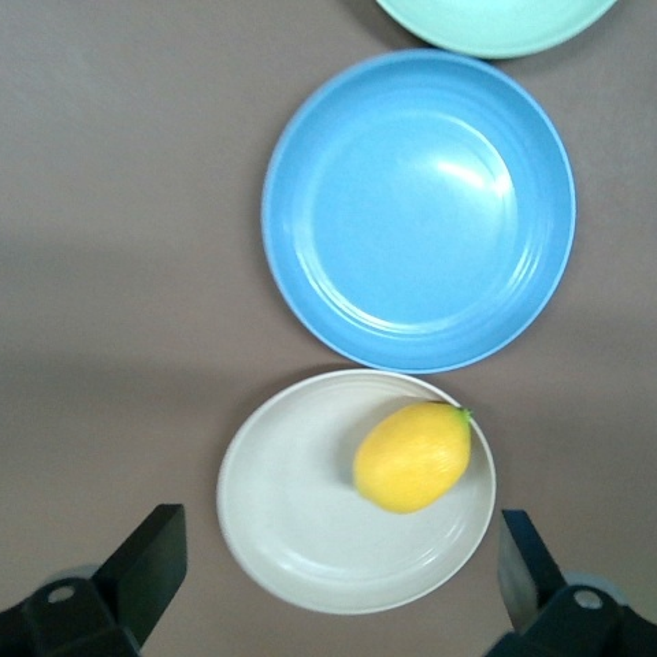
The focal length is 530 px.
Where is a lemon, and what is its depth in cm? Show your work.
Location: (412, 456)
Endpoints: (370, 500), (462, 408)
Size in pixels = √((462 - 370)² + (500 - 408)²) = 130 px
Real size ≈ 8.4 cm
Depth = focal length × real size / size in pixels = 530 × 8.4 / 130 = 34.2 cm
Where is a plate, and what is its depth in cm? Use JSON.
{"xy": [278, 549], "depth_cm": 39.0}
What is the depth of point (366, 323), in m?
0.35
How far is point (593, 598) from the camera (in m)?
0.10
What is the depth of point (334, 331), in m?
0.34
